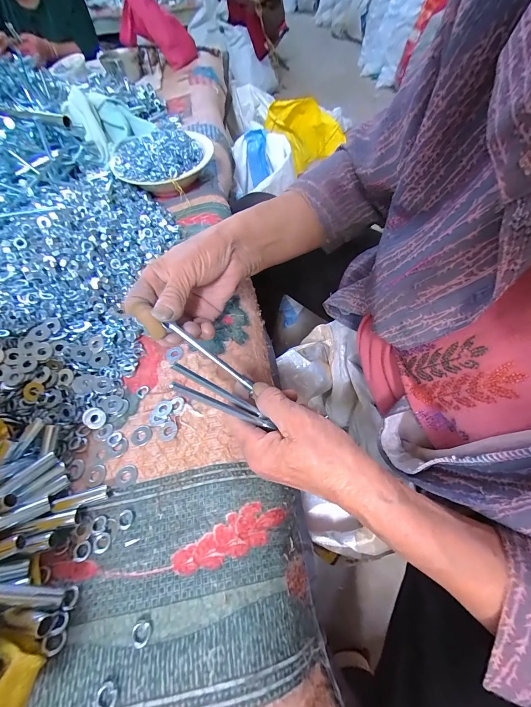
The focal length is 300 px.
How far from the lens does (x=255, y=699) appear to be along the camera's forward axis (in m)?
0.174

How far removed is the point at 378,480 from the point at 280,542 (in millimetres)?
98

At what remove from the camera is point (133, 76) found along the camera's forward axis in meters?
0.930

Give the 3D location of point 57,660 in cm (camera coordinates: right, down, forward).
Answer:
(-13.2, 19.5, 19.0)

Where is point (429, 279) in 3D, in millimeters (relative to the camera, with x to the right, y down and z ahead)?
(120, -54, 220)

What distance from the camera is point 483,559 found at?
185mm

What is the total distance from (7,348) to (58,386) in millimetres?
67

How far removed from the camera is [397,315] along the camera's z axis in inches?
10.27

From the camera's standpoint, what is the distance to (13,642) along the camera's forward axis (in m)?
0.187

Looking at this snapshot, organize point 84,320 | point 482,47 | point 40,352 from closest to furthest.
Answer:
point 482,47 → point 40,352 → point 84,320

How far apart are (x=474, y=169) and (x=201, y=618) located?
349 millimetres

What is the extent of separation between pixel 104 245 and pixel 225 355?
0.233 meters

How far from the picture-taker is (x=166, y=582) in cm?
21.1

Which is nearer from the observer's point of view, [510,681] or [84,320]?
[510,681]

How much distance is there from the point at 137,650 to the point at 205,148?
24.92 inches

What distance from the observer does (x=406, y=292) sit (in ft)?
0.788

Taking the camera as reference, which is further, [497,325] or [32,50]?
[32,50]

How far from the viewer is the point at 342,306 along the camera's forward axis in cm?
39.6

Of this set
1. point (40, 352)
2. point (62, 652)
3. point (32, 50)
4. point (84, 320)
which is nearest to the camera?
point (62, 652)

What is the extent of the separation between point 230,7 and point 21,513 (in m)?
2.892

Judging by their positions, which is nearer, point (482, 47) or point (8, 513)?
point (482, 47)

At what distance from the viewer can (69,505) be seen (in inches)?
9.36

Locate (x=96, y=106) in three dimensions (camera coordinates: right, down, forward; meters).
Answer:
(-0.303, -0.442, 0.537)
